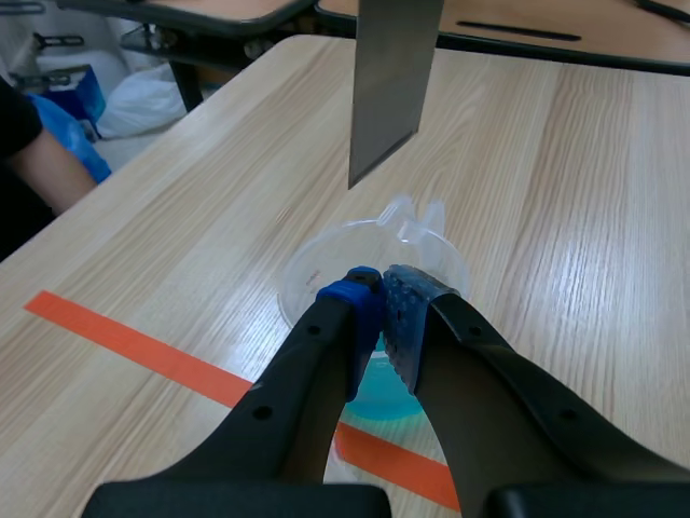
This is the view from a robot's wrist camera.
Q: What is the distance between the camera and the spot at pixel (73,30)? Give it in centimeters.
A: The depth is 204.8 cm.
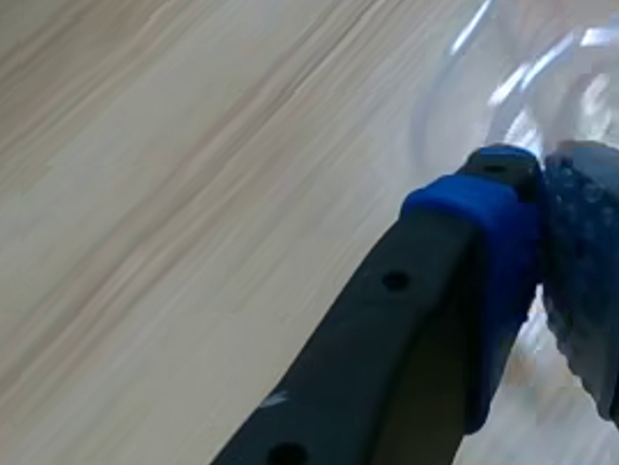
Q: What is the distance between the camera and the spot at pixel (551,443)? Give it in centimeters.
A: The depth is 24.5 cm.
